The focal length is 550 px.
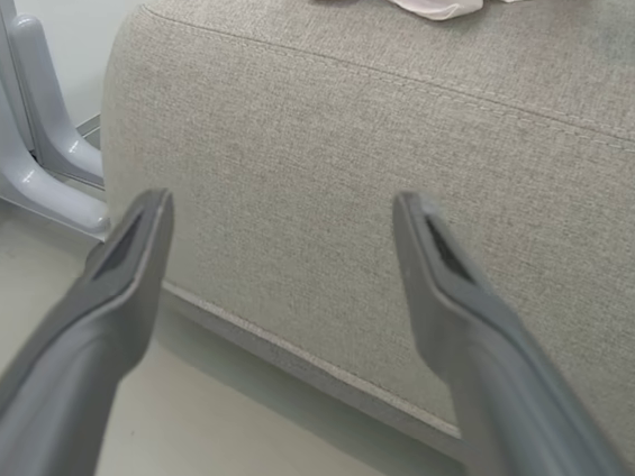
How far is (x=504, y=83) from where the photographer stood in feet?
0.894

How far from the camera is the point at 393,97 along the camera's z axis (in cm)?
28.3

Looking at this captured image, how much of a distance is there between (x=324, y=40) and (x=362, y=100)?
0.044 meters

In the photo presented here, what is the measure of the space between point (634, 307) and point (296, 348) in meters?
0.207

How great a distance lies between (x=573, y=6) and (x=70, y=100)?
0.539m

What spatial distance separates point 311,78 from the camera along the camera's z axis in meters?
0.297

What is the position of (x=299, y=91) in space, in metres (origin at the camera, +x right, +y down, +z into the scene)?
(-0.009, -0.081, 0.298)

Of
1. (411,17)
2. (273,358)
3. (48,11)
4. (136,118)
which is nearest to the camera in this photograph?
(411,17)

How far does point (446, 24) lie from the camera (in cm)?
29.4

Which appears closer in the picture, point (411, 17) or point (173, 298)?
point (411, 17)

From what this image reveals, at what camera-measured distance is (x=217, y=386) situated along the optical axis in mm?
494

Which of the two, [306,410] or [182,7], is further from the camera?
[306,410]

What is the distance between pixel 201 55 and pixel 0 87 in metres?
0.320

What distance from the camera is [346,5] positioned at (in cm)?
30.9

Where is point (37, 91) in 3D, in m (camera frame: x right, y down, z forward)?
(-0.299, -0.156, 0.554)

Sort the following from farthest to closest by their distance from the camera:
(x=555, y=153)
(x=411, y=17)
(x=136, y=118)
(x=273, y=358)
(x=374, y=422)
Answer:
(x=374, y=422) → (x=273, y=358) → (x=136, y=118) → (x=411, y=17) → (x=555, y=153)

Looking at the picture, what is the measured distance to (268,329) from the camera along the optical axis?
39.2 cm

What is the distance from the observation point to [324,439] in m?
0.467

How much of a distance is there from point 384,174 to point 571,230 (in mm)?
89

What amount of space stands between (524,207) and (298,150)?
0.117 meters

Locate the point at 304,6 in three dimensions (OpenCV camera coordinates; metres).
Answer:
(-0.007, -0.137, 0.314)

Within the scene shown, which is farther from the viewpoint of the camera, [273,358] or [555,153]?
[273,358]

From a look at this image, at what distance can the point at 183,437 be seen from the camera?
457 mm
